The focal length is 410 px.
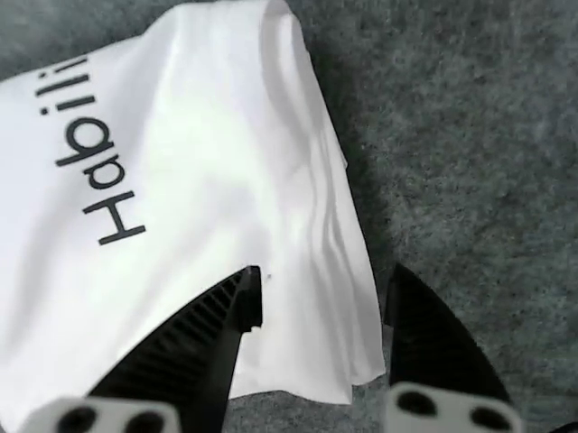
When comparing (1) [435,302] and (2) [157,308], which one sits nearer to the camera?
(1) [435,302]

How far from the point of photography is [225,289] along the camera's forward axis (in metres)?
0.116

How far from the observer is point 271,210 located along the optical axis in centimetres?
16.5

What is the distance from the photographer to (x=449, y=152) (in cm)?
15.8

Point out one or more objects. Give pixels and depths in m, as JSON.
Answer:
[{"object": "folded white shirt", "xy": [181, 180], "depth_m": 0.165}]

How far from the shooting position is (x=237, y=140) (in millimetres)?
156

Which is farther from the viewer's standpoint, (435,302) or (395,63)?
(395,63)

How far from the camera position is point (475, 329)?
187 millimetres

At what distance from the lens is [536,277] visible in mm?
178

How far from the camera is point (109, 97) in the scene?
0.507 ft

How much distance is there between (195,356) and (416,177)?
4.38 inches

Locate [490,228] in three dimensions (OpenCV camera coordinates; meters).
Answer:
(0.087, 0.007, 0.170)

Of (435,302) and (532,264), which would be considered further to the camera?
(532,264)

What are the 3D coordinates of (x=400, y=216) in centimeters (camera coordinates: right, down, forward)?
(5.0, 0.2, 16.7)

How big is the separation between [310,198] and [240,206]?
1.11 inches

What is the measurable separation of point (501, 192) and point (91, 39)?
0.167 metres

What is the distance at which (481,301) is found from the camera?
7.18 inches

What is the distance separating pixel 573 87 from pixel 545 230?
5.7cm
